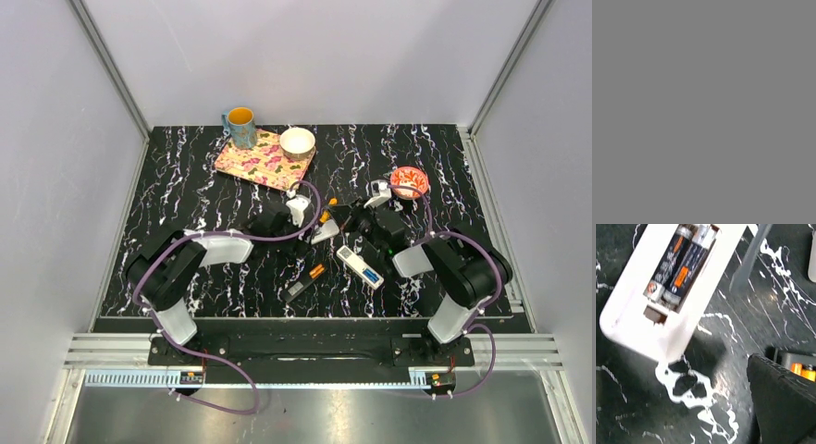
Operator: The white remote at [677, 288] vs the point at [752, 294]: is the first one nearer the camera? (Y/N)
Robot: Y
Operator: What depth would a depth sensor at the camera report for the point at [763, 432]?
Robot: 0.130 m
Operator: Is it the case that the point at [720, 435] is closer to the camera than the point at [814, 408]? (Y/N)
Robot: N
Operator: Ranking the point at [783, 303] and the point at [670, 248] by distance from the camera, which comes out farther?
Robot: the point at [783, 303]
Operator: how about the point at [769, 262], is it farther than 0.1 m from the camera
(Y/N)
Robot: Y
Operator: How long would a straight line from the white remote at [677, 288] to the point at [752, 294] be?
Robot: 0.058 m
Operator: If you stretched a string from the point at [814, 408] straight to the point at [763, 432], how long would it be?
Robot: 0.049 m
